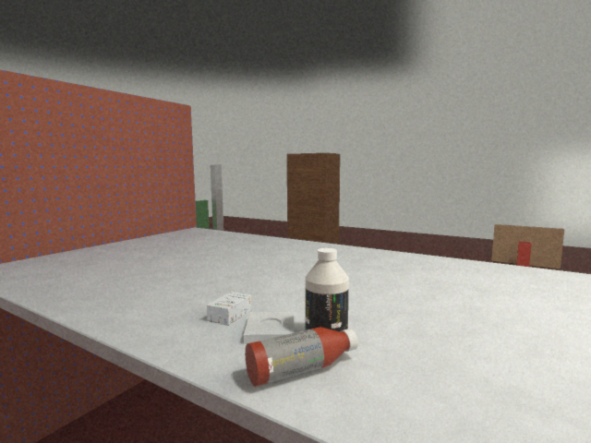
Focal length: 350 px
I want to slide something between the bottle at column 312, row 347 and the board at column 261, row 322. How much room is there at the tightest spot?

45 millimeters

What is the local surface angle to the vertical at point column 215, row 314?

0 deg

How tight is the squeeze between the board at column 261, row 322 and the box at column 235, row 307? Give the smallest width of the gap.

22 millimeters

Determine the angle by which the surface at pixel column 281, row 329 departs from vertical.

85 deg

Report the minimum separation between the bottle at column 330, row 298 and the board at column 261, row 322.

18 millimeters

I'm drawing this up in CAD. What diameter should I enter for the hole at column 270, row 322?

38 millimeters

